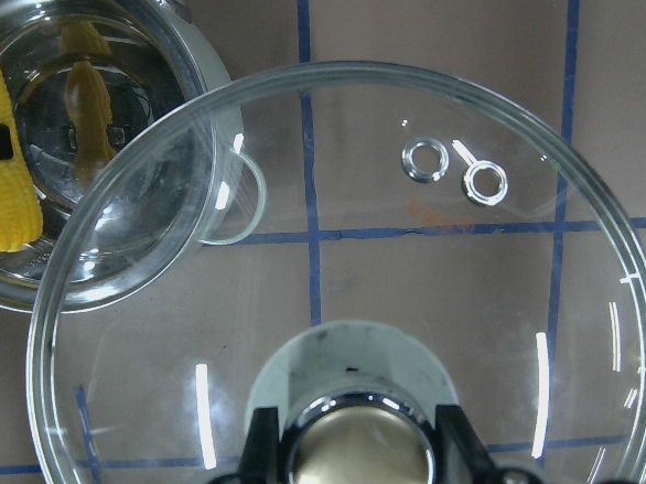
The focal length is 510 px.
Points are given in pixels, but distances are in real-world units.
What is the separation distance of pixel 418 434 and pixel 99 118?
38.0 cm

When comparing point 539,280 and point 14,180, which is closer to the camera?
point 14,180

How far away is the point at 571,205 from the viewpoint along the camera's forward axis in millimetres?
479

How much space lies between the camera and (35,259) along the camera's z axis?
38.3 centimetres

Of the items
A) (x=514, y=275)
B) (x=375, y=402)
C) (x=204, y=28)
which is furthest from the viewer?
(x=514, y=275)

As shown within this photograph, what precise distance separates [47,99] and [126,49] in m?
0.080

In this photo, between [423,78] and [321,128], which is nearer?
[423,78]

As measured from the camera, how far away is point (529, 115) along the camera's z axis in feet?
0.622

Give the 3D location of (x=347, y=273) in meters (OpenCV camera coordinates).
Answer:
(0.024, 0.031, 0.489)

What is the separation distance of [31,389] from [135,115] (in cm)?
28.3

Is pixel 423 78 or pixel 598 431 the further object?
pixel 598 431

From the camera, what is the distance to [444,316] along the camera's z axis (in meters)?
0.501

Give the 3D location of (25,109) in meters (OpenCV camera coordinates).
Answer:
(-0.240, -0.107, 0.412)

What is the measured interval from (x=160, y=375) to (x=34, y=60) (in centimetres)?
30.2

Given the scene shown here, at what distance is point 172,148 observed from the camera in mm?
201

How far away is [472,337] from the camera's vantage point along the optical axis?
50.6 centimetres

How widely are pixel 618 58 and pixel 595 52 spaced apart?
22 millimetres

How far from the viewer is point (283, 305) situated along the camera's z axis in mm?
494

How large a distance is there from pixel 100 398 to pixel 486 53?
0.493 metres

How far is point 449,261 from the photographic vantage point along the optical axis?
0.489 m

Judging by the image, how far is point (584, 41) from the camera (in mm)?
451

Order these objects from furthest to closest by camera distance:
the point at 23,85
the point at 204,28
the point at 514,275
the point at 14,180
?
the point at 514,275
the point at 204,28
the point at 23,85
the point at 14,180

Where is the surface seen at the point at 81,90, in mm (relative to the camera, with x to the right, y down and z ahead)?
(-194, -121, 411)
